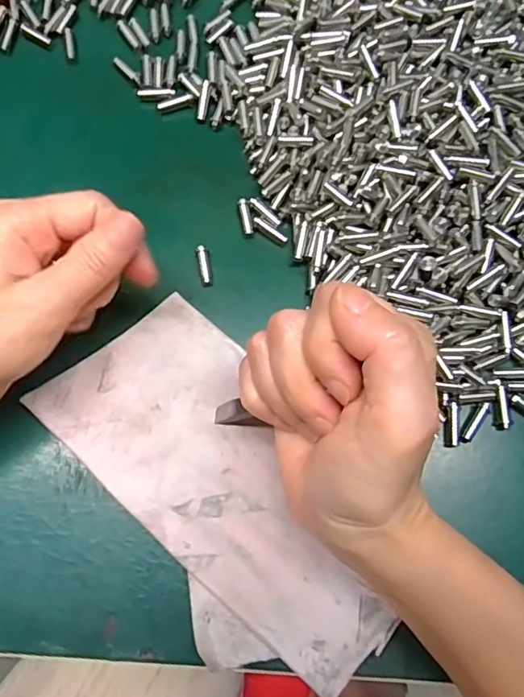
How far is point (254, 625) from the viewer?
0.771 ft

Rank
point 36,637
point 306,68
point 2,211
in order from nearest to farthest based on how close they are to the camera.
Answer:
point 2,211, point 36,637, point 306,68

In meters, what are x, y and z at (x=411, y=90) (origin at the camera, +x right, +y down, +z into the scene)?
(0.082, -0.142, 0.298)

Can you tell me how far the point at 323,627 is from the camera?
0.772 ft

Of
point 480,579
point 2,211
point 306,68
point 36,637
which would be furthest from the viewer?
point 306,68

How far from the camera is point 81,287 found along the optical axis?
0.699 feet

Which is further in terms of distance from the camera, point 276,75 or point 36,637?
point 276,75

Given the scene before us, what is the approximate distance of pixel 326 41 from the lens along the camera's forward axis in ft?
1.012

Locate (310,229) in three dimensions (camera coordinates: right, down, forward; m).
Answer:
(0.025, -0.062, 0.282)

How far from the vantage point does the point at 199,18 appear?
1.066ft

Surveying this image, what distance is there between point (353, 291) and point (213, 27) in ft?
0.771

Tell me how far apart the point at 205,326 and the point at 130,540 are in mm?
106

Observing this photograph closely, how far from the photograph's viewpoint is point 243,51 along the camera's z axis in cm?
31.7

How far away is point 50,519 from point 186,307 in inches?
4.65

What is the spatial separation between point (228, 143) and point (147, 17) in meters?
0.099

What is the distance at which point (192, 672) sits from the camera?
1.321ft

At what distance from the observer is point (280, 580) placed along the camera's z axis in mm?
240

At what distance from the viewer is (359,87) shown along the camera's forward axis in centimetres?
30.2

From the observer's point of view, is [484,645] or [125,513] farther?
[125,513]

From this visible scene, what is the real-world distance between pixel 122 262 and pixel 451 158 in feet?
0.587

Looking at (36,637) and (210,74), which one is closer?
(36,637)

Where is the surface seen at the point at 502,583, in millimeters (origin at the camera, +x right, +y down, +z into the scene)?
(85, 83, 191)

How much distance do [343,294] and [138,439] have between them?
0.135 meters
